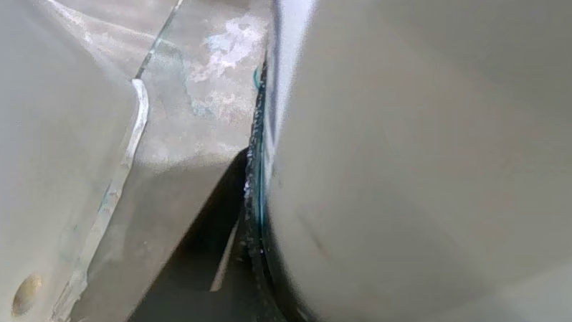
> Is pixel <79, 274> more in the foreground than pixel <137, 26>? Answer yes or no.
yes
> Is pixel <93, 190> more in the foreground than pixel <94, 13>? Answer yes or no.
yes
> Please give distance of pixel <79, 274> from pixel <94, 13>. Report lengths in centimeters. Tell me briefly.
The estimated distance from pixel <94, 13> to pixel <79, 274> is 17.5 cm.
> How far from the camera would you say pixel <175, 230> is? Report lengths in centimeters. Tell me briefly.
The camera's distance to pixel <175, 230> comes out to 27.3 cm.
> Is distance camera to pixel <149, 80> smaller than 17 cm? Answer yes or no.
no
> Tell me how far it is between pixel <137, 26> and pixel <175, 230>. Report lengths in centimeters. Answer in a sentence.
A string stretched from pixel <137, 26> to pixel <175, 230> would measure 14.6 cm.
